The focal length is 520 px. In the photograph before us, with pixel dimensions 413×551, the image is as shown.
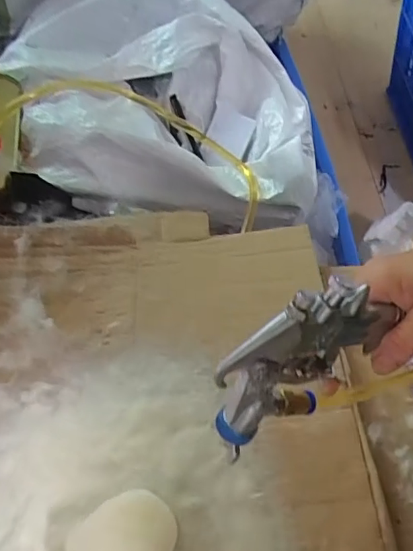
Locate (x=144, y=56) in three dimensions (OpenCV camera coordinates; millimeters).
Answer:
(-86, -304, 735)

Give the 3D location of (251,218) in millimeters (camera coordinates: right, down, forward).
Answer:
(63, -77, 715)

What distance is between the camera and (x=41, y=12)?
2.943 feet

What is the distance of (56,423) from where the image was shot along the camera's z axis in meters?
0.474

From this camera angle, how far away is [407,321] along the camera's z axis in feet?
1.024

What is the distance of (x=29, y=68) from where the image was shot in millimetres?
723

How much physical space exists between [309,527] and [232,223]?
1.389ft

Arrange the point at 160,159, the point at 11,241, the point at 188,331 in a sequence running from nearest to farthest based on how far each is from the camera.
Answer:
the point at 188,331 → the point at 11,241 → the point at 160,159

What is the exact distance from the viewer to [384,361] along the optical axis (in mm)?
326

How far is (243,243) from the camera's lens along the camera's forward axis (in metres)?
0.577

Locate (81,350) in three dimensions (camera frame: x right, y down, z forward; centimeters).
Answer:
(-12.1, 7.3, 51.7)

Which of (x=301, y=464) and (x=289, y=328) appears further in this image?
(x=301, y=464)

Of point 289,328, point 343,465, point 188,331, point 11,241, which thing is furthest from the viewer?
point 11,241

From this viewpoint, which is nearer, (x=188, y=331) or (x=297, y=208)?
(x=188, y=331)

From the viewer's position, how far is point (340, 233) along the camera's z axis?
0.876 metres

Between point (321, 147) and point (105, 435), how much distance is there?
611mm

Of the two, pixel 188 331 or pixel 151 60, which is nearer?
pixel 188 331

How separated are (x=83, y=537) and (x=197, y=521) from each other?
0.088m

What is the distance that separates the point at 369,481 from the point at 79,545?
0.746 ft

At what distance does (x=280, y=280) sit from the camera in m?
0.554

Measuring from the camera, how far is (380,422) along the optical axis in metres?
0.474

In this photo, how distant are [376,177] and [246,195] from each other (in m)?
0.997

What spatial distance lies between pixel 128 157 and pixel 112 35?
253 millimetres
